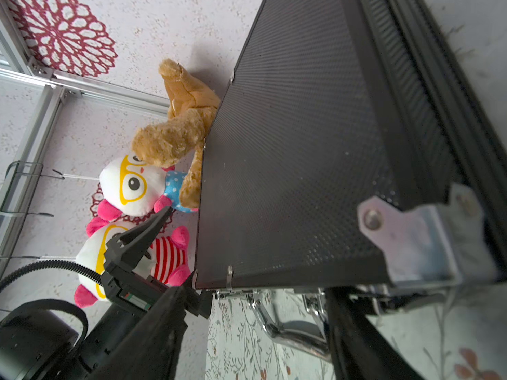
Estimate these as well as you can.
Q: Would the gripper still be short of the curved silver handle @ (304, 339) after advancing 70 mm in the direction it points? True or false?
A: false
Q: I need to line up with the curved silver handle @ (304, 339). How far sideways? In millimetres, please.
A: right by 36 mm
